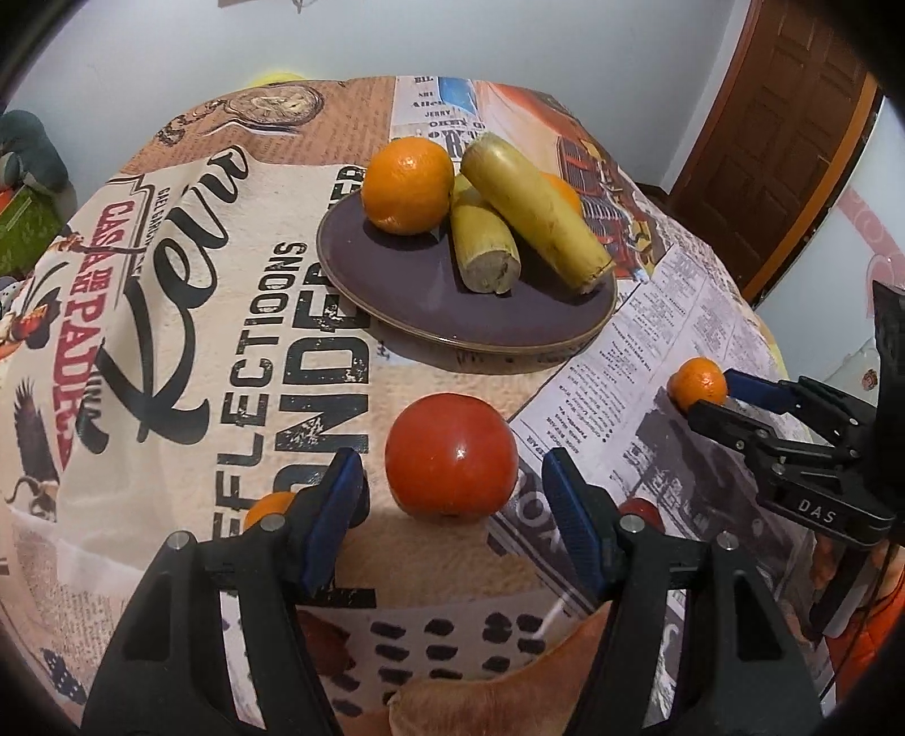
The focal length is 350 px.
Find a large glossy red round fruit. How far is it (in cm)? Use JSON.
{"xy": [452, 456], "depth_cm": 10.3}
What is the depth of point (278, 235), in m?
0.21
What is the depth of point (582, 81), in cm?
103.4
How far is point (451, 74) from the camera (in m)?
0.92
